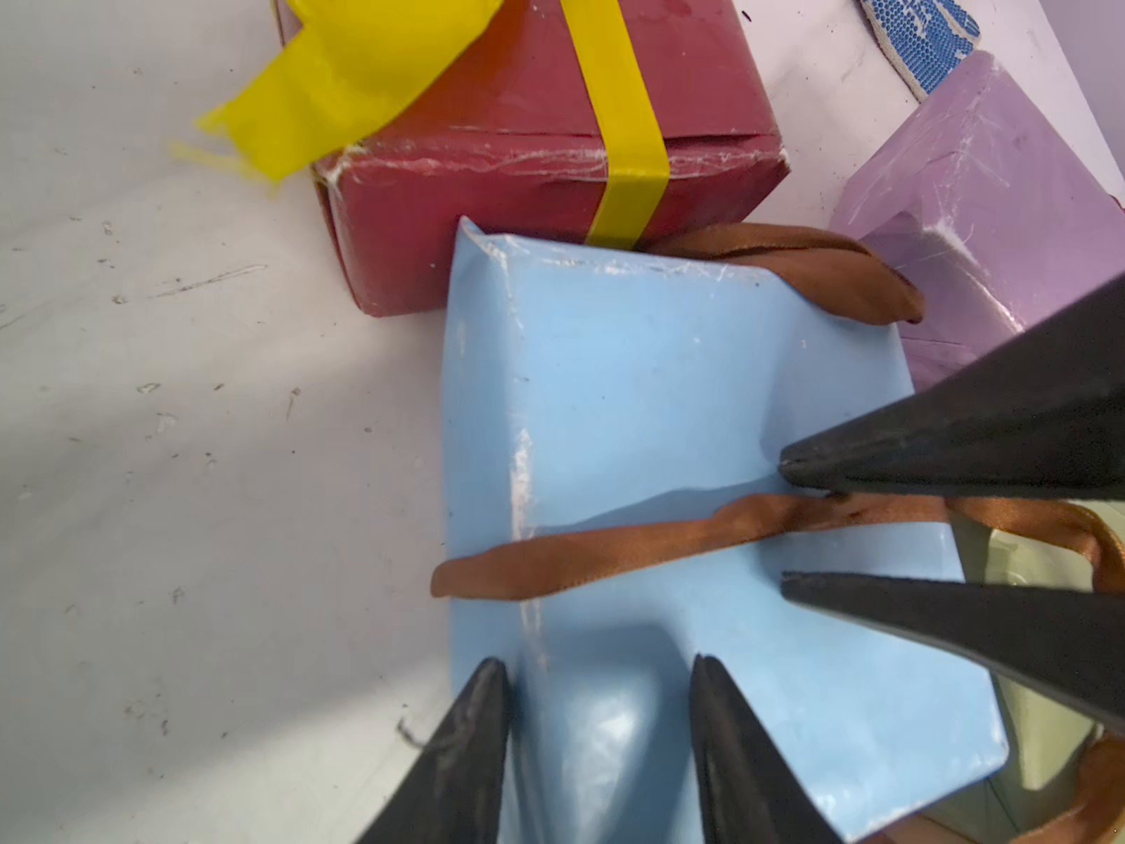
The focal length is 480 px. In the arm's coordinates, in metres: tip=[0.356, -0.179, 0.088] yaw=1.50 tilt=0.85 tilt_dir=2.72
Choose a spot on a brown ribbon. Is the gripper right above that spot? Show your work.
Brown ribbon: at (599, 555)
Spot straight below the gripper: (606, 684)
Error right in the image ≈ -0.005 m
Error up in the image ≈ 0.023 m
Image right, in the arm's axes = (cos(yaw), sin(yaw)) = (cos(1.50), sin(1.50)) = (0.071, 0.997)
Image up, in the arm's axes = (-sin(yaw), cos(yaw)) = (-0.997, 0.071)
Move = error right × image right + error up × image up = -0.005 × (0.071, 0.997) + 0.023 × (-0.997, 0.071) = (-0.023, -0.003) m
New position = tip + move = (0.356, -0.179) + (-0.023, -0.003) = (0.333, -0.182) m
Length of the move = √((-0.023)² + (-0.003)²) = 0.023 m
Lined up (within 0.02 m)? 0.023 ≥ 0.02, so no
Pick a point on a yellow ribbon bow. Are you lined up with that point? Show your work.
Yellow ribbon bow: at (351, 80)
Spot straight below the gripper: (606, 684)
Error right in the image ≈ -0.058 m
Error up in the image ≈ 0.103 m
Image right, in the arm's axes = (cos(yaw), sin(yaw)) = (cos(1.50), sin(1.50)) = (0.071, 0.997)
Image up, in the arm's axes = (-sin(yaw), cos(yaw)) = (-0.997, 0.071)
Move = error right × image right + error up × image up = -0.058 × (0.071, 0.997) + 0.103 × (-0.997, 0.071) = (-0.107, -0.051) m
New position = tip + move = (0.356, -0.179) + (-0.107, -0.051) = (0.249, -0.230) m
Length of the move = √((-0.107)² + (-0.051)²) = 0.119 m
Lined up (within 0.02 m)? 0.119 ≥ 0.02, so no
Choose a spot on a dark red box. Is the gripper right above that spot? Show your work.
Dark red box: at (526, 146)
Spot straight below the gripper: (606, 684)
Error right in the image ≈ -0.023 m
Error up in the image ≈ 0.112 m
Image right, in the arm's axes = (cos(yaw), sin(yaw)) = (cos(1.50), sin(1.50)) = (0.071, 0.997)
Image up, in the arm's axes = (-sin(yaw), cos(yaw)) = (-0.997, 0.071)
Move = error right × image right + error up × image up = -0.023 × (0.071, 0.997) + 0.112 × (-0.997, 0.071) = (-0.113, -0.015) m
New position = tip + move = (0.356, -0.179) + (-0.113, -0.015) = (0.243, -0.194) m
Length of the move = √((-0.113)² + (-0.015)²) = 0.114 m
Lined up (within 0.02 m)? 0.114 ≥ 0.02, so no
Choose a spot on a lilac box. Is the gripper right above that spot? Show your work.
Lilac box: at (979, 190)
Spot straight below the gripper: (606, 684)
Error right in the image ≈ 0.154 m
Error up in the image ≈ 0.153 m
Image right, in the arm's axes = (cos(yaw), sin(yaw)) = (cos(1.50), sin(1.50)) = (0.071, 0.997)
Image up, in the arm's axes = (-sin(yaw), cos(yaw)) = (-0.997, 0.071)
Move = error right × image right + error up × image up = 0.154 × (0.071, 0.997) + 0.153 × (-0.997, 0.071) = (-0.142, 0.164) m
New position = tip + move = (0.356, -0.179) + (-0.142, 0.164) = (0.214, -0.015) m
Length of the move = √((-0.142)² + 0.164²) = 0.217 m
Lined up (within 0.02 m)? 0.217 ≥ 0.02, so no
